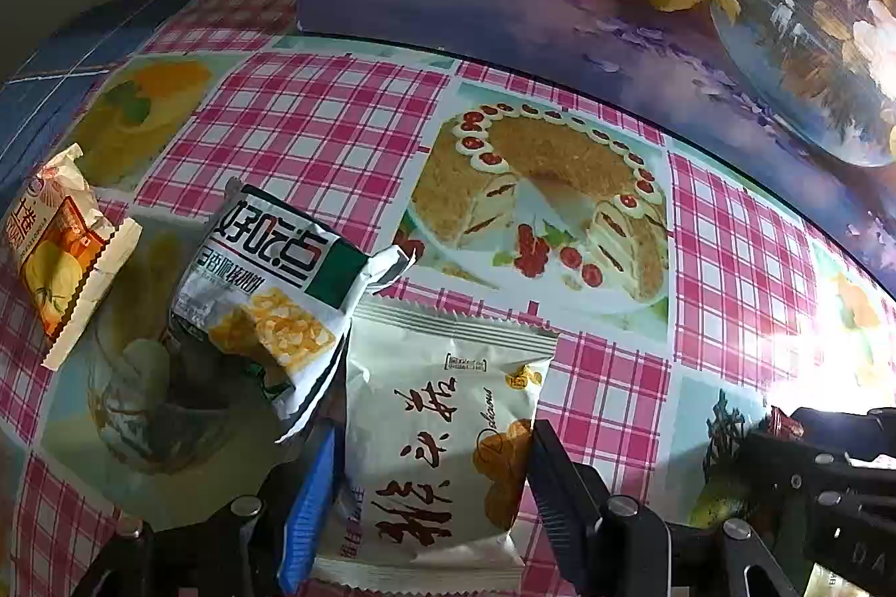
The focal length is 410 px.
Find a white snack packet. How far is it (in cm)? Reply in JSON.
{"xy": [425, 373], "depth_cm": 12.0}
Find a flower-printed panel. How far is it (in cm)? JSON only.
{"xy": [565, 1], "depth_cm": 15.2}
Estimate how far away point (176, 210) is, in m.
0.150
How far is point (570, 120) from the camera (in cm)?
18.2
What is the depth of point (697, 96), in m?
0.164
